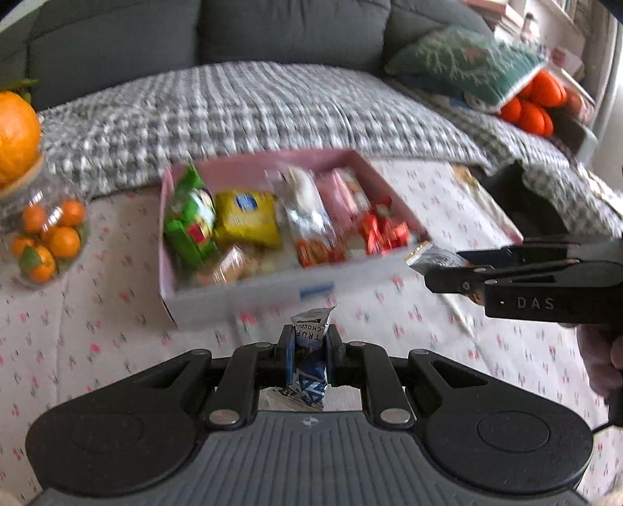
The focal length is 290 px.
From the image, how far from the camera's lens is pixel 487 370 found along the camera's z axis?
227 mm

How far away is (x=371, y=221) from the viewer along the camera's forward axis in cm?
23.3

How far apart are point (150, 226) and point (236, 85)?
0.36 metres

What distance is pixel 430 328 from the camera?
255 mm

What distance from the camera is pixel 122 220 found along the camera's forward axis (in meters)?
0.31

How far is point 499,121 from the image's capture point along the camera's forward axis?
2.035ft

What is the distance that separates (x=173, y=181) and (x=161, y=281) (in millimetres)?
172

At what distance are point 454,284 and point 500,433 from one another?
0.13 metres

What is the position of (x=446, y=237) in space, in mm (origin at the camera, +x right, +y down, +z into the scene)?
(179, -36, 348)

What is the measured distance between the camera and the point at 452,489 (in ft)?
0.12

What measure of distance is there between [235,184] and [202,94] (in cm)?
22.1

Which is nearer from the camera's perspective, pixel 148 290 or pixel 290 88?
pixel 148 290

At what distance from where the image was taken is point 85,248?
275 millimetres

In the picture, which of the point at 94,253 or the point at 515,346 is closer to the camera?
the point at 515,346

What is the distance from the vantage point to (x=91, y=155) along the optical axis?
0.976 feet

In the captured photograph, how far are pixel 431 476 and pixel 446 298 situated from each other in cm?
26.9

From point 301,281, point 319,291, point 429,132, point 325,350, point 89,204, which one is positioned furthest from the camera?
point 429,132

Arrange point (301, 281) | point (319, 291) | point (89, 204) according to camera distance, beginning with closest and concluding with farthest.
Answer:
point (301, 281) < point (319, 291) < point (89, 204)

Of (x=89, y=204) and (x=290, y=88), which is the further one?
(x=290, y=88)

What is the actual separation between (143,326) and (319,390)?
0.608 ft

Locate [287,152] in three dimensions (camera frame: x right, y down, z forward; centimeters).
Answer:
(-2.9, -14.4, 35.3)

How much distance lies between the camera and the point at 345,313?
10.12 inches

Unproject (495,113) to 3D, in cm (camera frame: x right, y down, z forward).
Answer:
(54.7, -44.5, 63.8)
